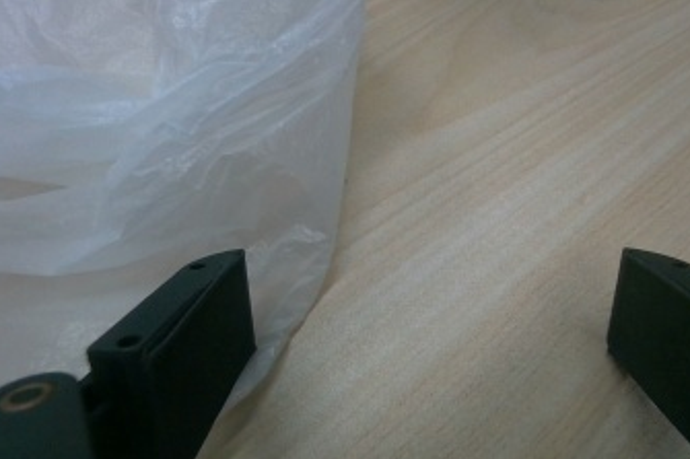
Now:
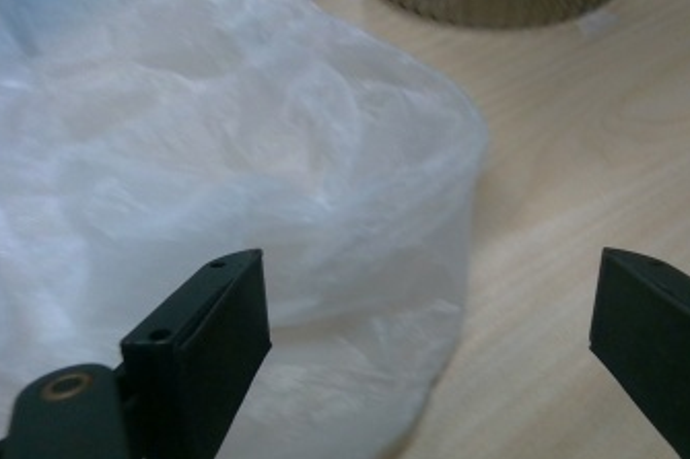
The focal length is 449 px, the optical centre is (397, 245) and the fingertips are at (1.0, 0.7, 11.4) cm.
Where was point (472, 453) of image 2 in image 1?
[350, 412]
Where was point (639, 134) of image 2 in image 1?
[581, 12]
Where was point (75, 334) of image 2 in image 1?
out of view
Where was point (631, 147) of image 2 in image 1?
[571, 27]
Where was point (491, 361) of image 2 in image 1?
[381, 294]
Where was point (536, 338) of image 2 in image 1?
[441, 262]
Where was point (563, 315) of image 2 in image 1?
[477, 232]
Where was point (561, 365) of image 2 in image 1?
[472, 294]
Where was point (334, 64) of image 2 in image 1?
out of view
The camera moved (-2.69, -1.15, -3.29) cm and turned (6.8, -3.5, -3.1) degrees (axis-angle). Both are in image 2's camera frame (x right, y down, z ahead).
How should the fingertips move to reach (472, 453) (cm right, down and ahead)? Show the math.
Match in image 1: (350, 412)
Lens distortion: small
With the camera's turn undone = (350, 412) rotated by (-6.8, 3.5, 3.1) degrees = (365, 472)
Parallax in x = 365 - 472 = -107 px
Pixels from centre = 365 - 397 = -32 px
Depth = (focal length · move right - pixels from centre · move ahead) / parallax = (449 · (-2.69) - (-32) · (-3.29)) / (-107) = (-1207.81 - 105.28) / (-107) = -1313.09 / (-107) = 12.3 cm
Right of the camera = (x - centre x) · depth / focal length = (472 - 397) · 12.3 / 449 = 2.1 cm
Down from the camera = (y - centre y) · depth / focal length = (453 - 245) · 12.3 / 449 = 5.7 cm
From the fingertips = (right, down, depth) - fingertips = (2.1, 5.7, 12.3) - (1.0, 0.7, 11.4) = (1.1, 5.0, 0.9) cm
Would closing now pinch that exact spot? no
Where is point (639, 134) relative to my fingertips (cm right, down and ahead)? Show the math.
Match in image 1: (581, 12)
Lens distortion: small
With the camera's turn undone = (581, 12) rotated by (-6.8, 3.5, 3.1) degrees = (614, 81)
Parallax in y = 81 - 134 = -53 px
Pixels from centre = 81 - 245 = -164 px
Depth = (focal length · move down - pixels from centre · move ahead) / parallax = (449 · (-1.15) - (-164) · (-3.29)) / (-53) = (-516.35 - 539.56) / (-53) = -1055.91 / (-53) = 19.9 cm
Right of the camera = (x - centre x) · depth / focal length = (639 - 397) · 19.9 / 449 = 10.7 cm
Down from the camera = (y - centre y) · depth / focal length = (134 - 245) · 19.9 / 449 = -4.9 cm
From the fingertips = (right, down, depth) - fingertips = (10.7, -4.9, 19.9) - (1.0, 0.7, 11.4) = (9.7, -5.6, 8.5) cm
Would closing now pinch that exact spot? no
